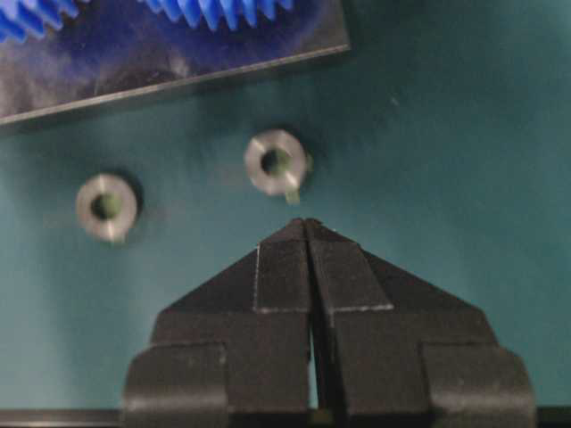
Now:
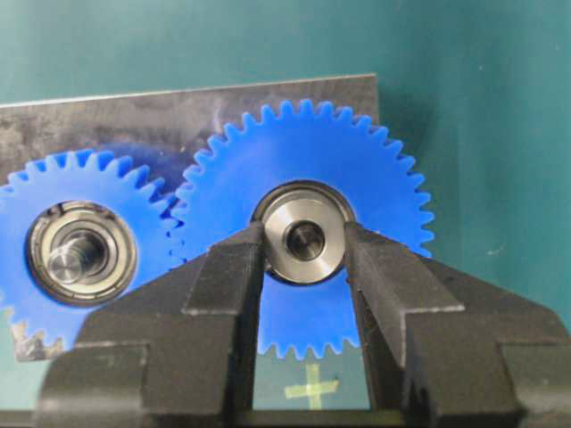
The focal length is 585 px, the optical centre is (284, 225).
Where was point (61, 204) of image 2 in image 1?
out of view
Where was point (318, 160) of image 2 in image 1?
out of view
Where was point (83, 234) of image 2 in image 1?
out of view
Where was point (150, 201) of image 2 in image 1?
out of view
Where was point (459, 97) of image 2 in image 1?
out of view
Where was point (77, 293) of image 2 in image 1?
out of view
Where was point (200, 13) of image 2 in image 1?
out of view
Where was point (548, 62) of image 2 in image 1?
out of view
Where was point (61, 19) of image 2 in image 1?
out of view
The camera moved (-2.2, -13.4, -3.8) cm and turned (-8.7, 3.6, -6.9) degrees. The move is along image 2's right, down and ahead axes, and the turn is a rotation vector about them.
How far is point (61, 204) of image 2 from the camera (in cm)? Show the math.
In image 1: out of view, so can't triangulate
Depth by eye ~ 18.3 cm
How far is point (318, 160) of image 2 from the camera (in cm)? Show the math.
In image 1: out of view, so can't triangulate
Depth by eye ~ 18.2 cm
